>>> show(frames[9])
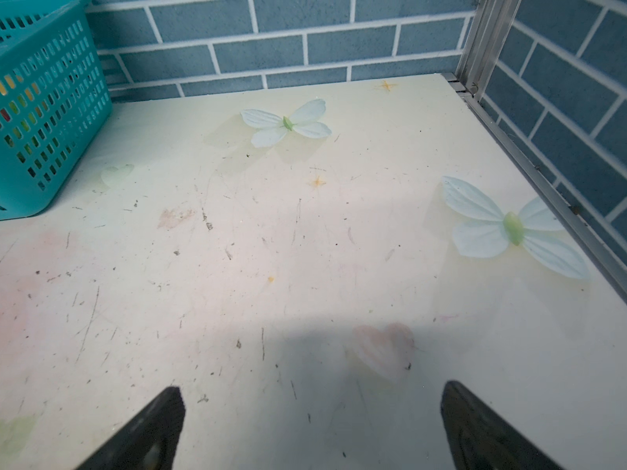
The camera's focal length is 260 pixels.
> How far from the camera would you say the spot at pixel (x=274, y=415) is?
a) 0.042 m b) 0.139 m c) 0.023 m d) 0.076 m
b)
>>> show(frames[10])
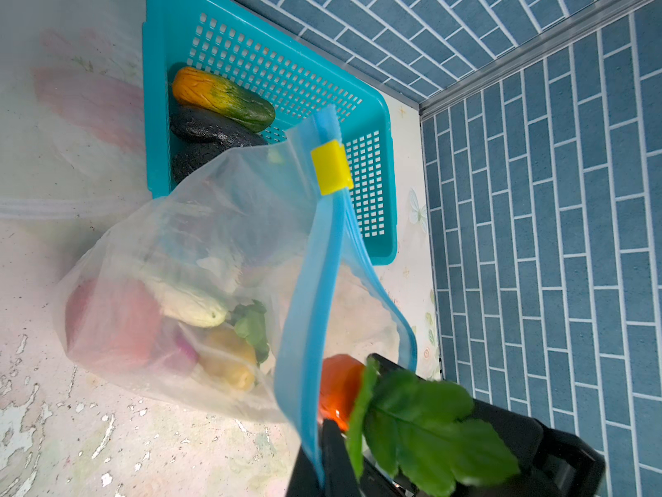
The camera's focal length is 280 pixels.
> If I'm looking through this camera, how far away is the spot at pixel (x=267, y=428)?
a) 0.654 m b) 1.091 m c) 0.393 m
c)
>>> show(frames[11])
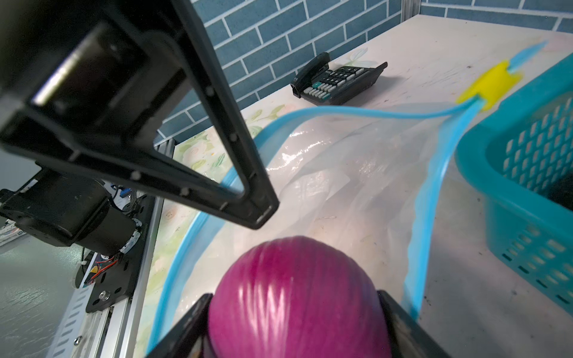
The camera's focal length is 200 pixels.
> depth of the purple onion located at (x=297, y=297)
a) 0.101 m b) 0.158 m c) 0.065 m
c)
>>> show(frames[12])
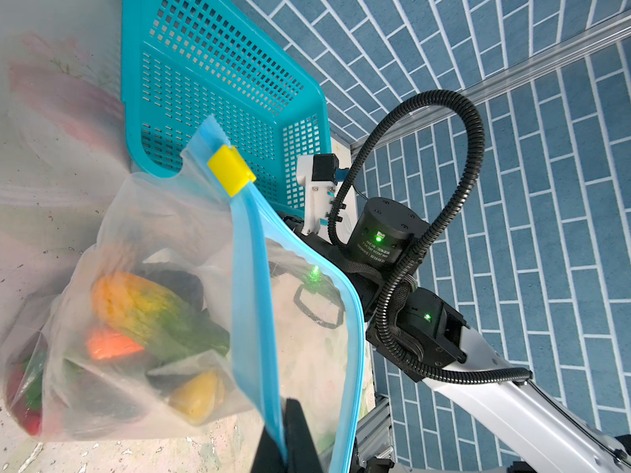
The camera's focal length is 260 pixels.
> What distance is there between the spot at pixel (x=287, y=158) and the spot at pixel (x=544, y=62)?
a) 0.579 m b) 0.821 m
a)
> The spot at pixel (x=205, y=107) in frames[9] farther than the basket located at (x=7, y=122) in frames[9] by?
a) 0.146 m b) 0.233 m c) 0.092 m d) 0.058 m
a)
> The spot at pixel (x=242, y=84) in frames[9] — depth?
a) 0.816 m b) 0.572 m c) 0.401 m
c)
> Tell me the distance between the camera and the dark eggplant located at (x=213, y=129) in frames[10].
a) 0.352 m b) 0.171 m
a)
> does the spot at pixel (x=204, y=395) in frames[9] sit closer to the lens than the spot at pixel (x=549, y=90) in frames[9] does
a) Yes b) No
a)
